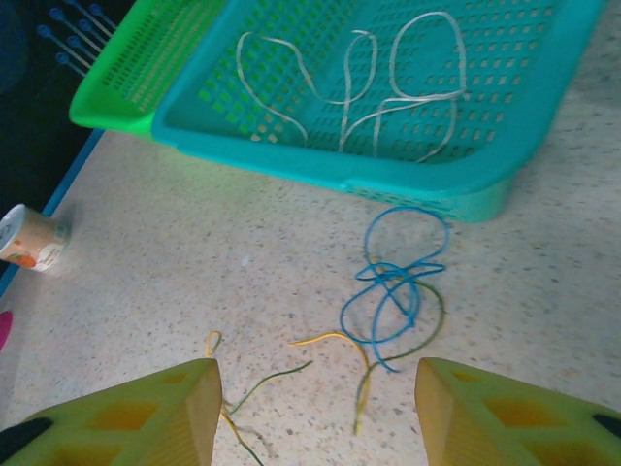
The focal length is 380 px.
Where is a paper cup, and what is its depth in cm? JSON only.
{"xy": [33, 238], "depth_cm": 48.1}
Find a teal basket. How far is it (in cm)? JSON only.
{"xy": [525, 44], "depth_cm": 25.8}
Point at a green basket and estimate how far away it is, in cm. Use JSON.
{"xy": [119, 94], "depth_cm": 48.1}
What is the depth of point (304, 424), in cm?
23.0
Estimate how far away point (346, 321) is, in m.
0.245
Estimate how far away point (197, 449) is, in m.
0.078
